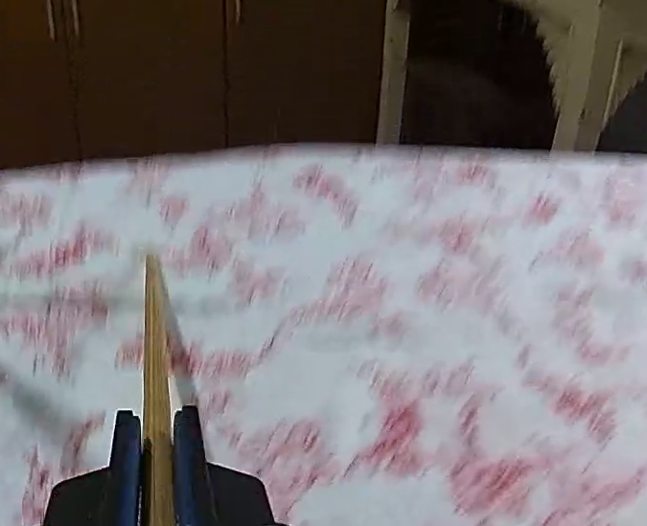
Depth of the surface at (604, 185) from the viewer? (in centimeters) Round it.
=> 48 cm
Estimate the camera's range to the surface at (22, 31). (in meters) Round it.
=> 1.17 m
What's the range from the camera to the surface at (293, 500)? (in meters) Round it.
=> 0.21 m
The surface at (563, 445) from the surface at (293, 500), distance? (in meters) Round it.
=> 0.13 m
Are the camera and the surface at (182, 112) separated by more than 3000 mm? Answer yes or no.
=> No
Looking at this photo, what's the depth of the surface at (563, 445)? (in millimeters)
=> 244 mm
